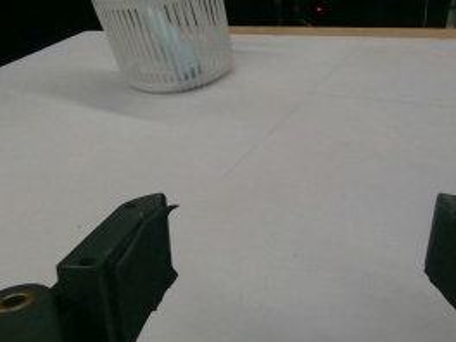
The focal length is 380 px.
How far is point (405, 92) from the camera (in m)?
0.306
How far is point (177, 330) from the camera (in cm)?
16.6
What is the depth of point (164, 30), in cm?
33.1
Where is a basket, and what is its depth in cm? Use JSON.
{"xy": [166, 35], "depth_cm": 33.4}
